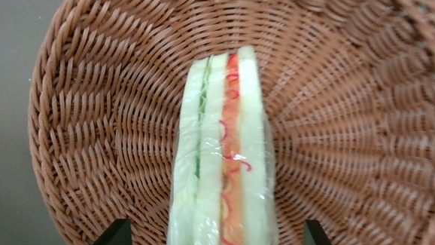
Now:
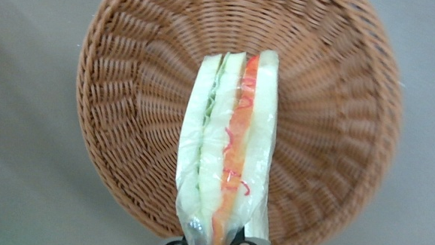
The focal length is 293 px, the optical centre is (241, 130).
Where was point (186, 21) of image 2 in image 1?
[171, 34]
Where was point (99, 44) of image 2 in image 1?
[57, 75]
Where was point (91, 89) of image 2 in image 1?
[50, 136]
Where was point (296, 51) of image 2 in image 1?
[318, 58]
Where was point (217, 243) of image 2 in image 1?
moved
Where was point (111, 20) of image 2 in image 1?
[69, 40]
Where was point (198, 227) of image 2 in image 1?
moved
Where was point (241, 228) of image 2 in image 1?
moved
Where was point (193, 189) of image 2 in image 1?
moved
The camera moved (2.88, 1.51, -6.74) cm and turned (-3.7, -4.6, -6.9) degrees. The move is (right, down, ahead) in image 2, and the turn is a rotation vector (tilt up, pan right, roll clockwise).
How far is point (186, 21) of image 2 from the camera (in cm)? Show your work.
In image 1: (171, 34)
Lens distortion: small
Without the rotation = (171, 34) rotated by (3.7, 4.6, 6.9) degrees = (207, 8)
Shift in x = 207 - 186 = 21 px
Pixels from centre = 207 - 241 = -34 px
Depth = (focal length · move right - pixels from centre · move ahead) / shift = (293 · 2.88 - (-34) · (-6.74)) / 21 = (843.84 - 229.16) / 21 = 614.68 / 21 = 29.3 cm
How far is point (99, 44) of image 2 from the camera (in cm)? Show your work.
In image 1: (57, 75)
Lens distortion: small
Without the rotation = (57, 75) rotated by (3.7, 4.6, 6.9) degrees = (94, 38)
Shift in y = 38 - 44 = -6 px, too small to triangulate
Estimated depth ≈ 27.0 cm
